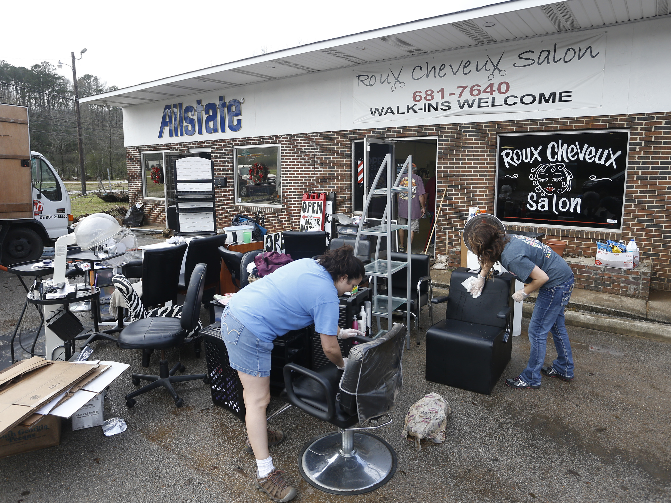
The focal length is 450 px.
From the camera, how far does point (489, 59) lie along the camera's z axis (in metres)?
7.02

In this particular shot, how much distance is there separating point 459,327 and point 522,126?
415 cm

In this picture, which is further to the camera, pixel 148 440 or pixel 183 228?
pixel 183 228

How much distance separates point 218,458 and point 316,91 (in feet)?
25.0

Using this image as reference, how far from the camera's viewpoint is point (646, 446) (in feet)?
10.2

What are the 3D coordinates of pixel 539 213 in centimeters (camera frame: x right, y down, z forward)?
(312, -57, 703)

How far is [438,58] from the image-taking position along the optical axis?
746 cm

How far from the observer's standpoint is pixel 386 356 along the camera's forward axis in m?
2.54

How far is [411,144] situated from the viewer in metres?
9.94

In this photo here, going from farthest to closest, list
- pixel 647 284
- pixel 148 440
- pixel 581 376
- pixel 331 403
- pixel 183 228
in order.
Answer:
1. pixel 183 228
2. pixel 647 284
3. pixel 581 376
4. pixel 148 440
5. pixel 331 403

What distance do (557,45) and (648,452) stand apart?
559 centimetres

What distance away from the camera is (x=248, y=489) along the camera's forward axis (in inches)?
107

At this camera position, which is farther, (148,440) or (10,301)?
(10,301)

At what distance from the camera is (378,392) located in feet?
8.40

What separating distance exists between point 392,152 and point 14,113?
6901mm

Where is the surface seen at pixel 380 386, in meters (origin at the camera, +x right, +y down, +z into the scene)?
(0.25, 0.77, 2.58)

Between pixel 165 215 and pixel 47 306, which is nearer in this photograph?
pixel 47 306

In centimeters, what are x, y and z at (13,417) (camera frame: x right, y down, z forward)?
(-196, 102, 270)

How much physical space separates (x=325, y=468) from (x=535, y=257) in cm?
230

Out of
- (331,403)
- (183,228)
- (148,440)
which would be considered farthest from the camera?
(183,228)

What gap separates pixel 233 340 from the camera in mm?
2640

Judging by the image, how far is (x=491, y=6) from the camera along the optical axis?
577cm

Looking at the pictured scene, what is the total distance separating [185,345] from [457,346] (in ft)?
9.30
